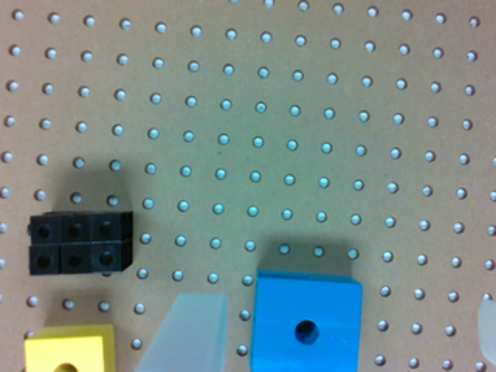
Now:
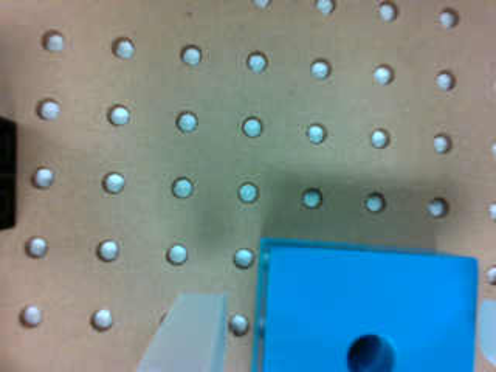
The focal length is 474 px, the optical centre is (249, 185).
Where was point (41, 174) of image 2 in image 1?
[144, 236]
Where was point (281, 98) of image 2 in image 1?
[268, 195]
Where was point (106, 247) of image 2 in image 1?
[176, 273]
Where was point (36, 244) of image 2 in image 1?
[142, 271]
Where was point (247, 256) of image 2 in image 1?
[249, 279]
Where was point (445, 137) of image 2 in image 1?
[358, 215]
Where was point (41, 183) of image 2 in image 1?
[144, 241]
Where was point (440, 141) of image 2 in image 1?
[355, 217]
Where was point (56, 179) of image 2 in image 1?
[152, 239]
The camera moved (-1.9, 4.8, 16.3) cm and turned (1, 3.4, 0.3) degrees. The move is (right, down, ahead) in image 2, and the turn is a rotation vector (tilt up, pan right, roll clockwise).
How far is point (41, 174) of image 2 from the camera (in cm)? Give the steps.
In image 1: (144, 236)
Lens distortion: small
With the camera's turn undone = (144, 236) rotated by (-1, -3.4, -0.3) degrees = (114, 246)
Parallax in x = 114 - 41 = 73 px
Pixels from centre = 114 - 249 = -135 px
Depth = (focal length * move right - pixels from centre * move ahead) / parallax = (474 * (-1.9) - (-135) * 16.3) / 73 = (-900.6 - (-2200.5)) / 73 = 1299.9 / 73 = 17.8 cm
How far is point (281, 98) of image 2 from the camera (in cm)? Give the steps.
In image 1: (268, 195)
Lens distortion: small
With the camera's turn undone = (268, 195) rotated by (-1, -3.4, -0.3) degrees = (240, 203)
Parallax in y = 203 - 98 = 105 px
Pixels from centre = 203 - 185 = 18 px
Depth = (focal length * move down - pixels from centre * move ahead) / parallax = (474 * 4.8 - 18 * 16.3) / 105 = (2275.2 - 293.4) / 105 = 1981.8 / 105 = 18.9 cm
